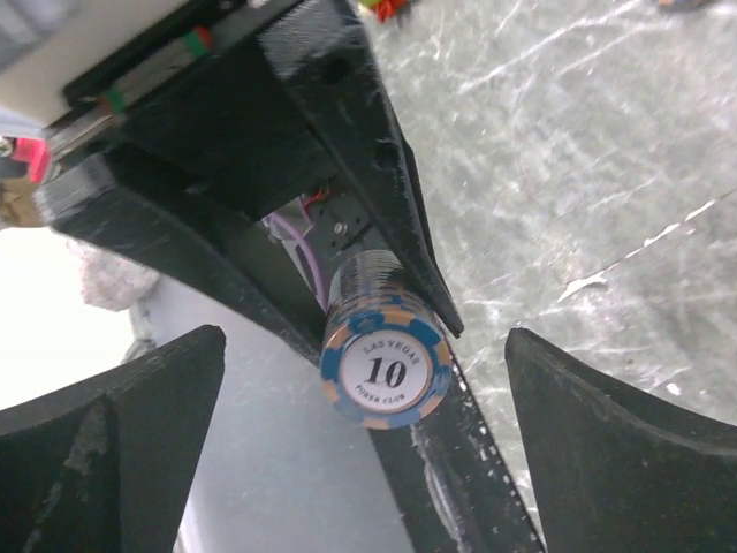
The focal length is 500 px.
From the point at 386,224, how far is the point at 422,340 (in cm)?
3.7

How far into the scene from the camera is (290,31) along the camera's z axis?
0.350 ft

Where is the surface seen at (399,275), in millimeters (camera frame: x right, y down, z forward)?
(11, 0, 181)

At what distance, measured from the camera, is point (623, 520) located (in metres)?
0.076

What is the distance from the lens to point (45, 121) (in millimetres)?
125

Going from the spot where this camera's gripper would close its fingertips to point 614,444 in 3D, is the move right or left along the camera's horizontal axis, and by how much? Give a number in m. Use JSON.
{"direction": "right", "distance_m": 0.041}

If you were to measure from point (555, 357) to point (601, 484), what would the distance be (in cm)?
3.4

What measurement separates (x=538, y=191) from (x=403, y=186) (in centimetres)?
25.4

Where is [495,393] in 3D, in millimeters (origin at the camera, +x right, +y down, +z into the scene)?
(99, 90, 385)

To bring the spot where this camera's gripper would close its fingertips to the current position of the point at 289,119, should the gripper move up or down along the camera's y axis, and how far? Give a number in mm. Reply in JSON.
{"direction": "up", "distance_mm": 64}

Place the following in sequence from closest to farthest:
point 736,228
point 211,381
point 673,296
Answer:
1. point 211,381
2. point 736,228
3. point 673,296

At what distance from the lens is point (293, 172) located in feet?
0.579

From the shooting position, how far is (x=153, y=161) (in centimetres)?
13.4

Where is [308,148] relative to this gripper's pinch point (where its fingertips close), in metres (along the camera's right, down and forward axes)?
(-0.018, -0.060, 0.016)

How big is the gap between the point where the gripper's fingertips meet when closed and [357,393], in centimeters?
1.9

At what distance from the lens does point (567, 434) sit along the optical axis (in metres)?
0.100

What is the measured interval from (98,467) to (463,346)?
13.60 inches

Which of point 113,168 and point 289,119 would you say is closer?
point 113,168

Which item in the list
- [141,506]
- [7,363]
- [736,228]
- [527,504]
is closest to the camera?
[141,506]

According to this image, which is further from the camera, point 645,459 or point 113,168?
point 113,168

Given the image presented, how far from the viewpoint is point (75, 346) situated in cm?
147.3

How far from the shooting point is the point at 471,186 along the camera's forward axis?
16.22 inches

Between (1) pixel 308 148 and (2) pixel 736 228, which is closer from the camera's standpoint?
(1) pixel 308 148

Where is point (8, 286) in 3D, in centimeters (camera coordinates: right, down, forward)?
(-119.2, 3.2, 167.4)

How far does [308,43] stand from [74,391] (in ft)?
0.276

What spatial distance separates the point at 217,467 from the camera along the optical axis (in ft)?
2.168

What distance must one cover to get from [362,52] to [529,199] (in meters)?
0.290
